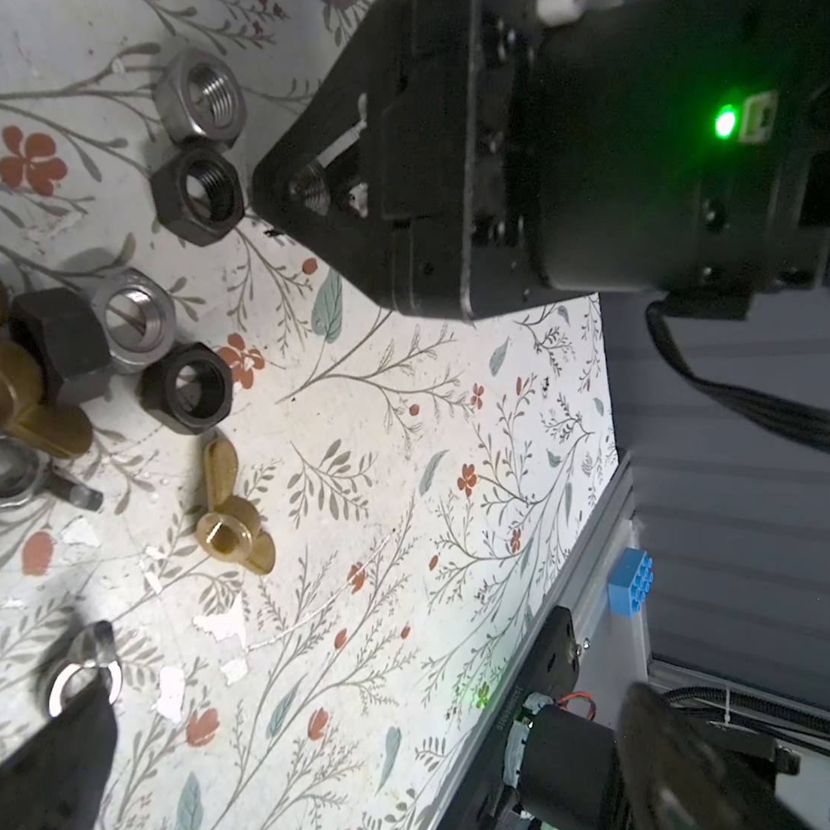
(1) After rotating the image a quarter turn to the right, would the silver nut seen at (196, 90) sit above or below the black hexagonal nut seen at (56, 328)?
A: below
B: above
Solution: A
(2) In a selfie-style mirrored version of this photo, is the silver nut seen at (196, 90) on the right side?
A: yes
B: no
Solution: A
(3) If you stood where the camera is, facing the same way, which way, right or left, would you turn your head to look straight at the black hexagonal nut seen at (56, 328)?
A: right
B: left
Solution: B
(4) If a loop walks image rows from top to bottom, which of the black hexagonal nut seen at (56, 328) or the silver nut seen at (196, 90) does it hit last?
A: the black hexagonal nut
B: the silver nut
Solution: A
